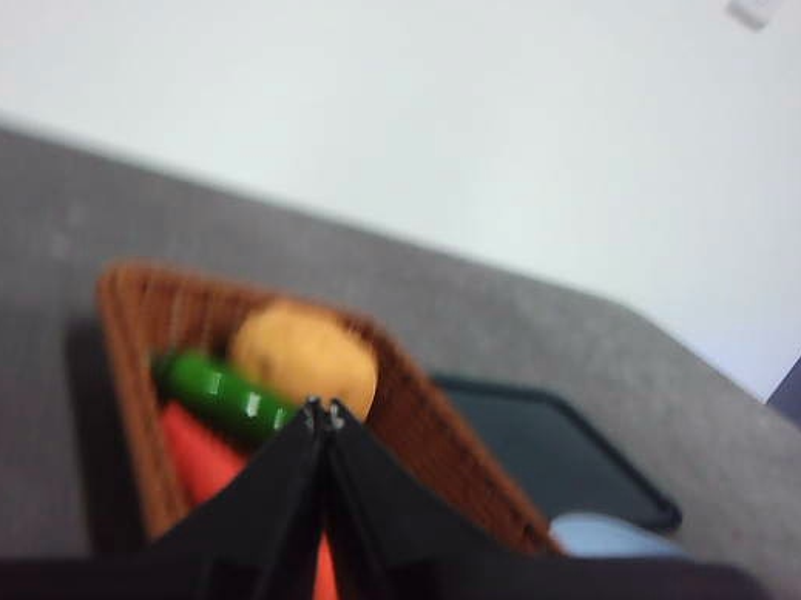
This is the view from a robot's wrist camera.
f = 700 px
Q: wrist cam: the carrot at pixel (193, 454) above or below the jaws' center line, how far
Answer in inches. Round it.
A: down 4 in
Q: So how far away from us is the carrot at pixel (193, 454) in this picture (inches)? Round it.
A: 12 in
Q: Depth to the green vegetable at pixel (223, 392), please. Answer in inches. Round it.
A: 14 in
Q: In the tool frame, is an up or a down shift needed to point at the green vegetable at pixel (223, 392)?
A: down
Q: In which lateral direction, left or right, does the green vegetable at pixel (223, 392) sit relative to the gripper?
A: left
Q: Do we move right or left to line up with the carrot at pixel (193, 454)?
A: left
